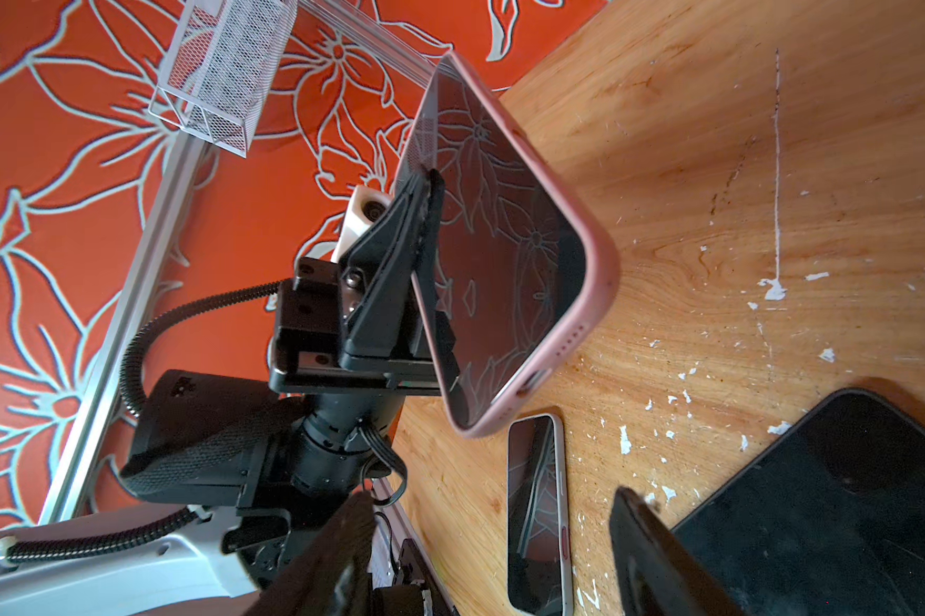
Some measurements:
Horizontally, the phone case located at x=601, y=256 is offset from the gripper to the right.
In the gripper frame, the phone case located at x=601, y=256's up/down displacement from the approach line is 2.4 in up.
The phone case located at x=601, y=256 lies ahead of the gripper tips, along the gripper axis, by 0.4 in.
